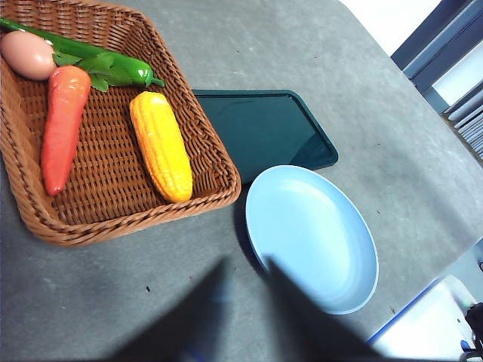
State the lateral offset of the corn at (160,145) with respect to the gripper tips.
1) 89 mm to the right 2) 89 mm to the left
2
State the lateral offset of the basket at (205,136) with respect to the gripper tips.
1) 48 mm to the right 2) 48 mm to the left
2
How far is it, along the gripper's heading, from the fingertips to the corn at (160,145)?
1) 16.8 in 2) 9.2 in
2
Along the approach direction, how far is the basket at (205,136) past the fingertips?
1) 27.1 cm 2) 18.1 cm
1
